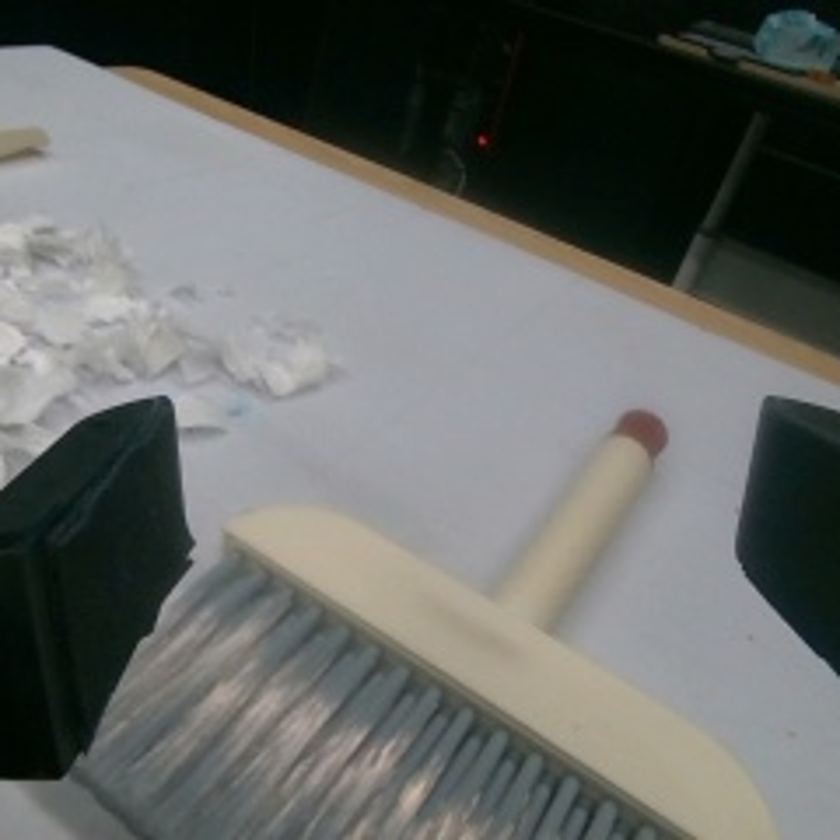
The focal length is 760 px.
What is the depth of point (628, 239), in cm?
179.2
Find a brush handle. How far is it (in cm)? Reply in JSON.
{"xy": [547, 568], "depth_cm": 25.7}
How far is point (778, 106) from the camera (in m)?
1.03
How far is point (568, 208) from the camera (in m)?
1.91
